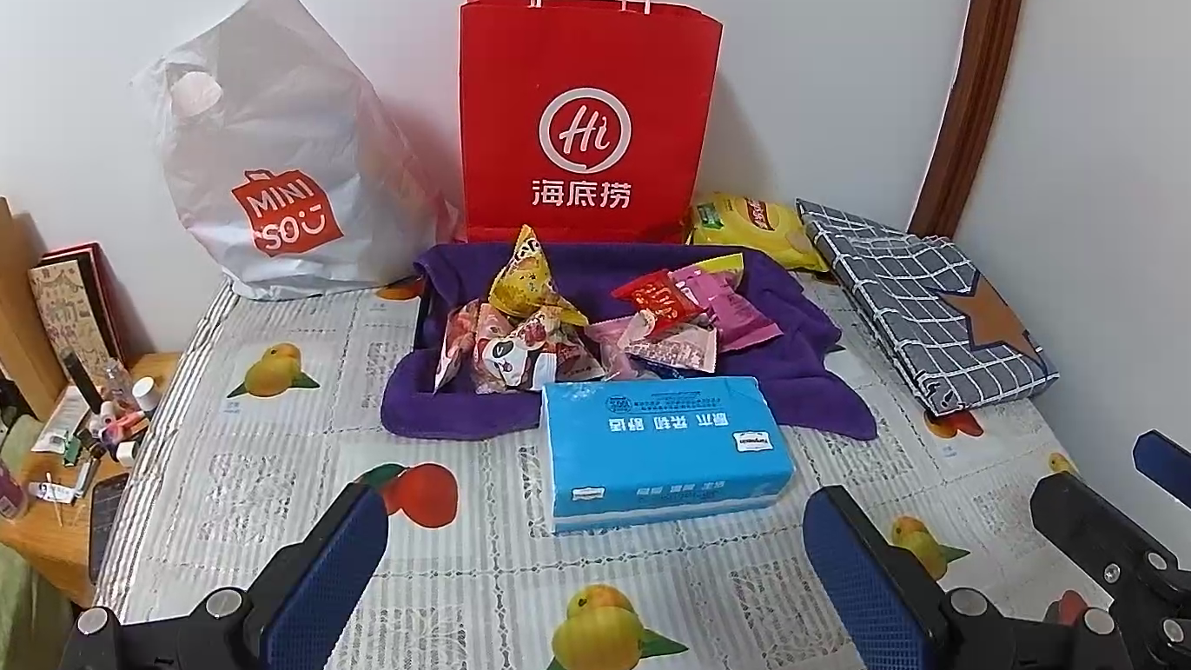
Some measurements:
the blue tissue pack real width (millimeters): 93
distance the red bag located at column 583, row 100 to the yellow snack packet located at column 525, row 288 (millimeters): 197
measured depth of the purple towel (millimeters): 405
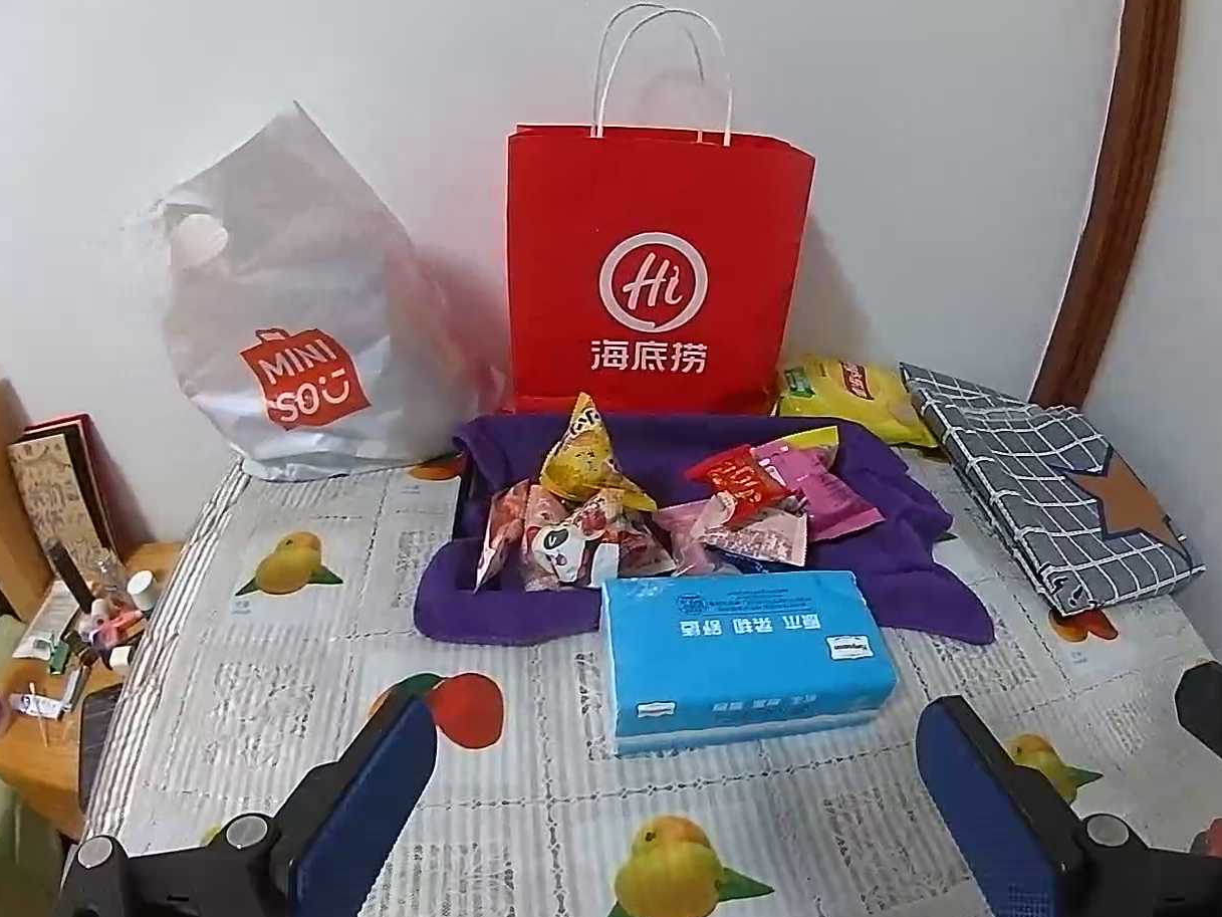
distance the yellow snack packet located at column 577, row 468 to the purple towel located at column 907, row 591 (millimeters): 234
measured depth of the purple towel (millimeters): 402
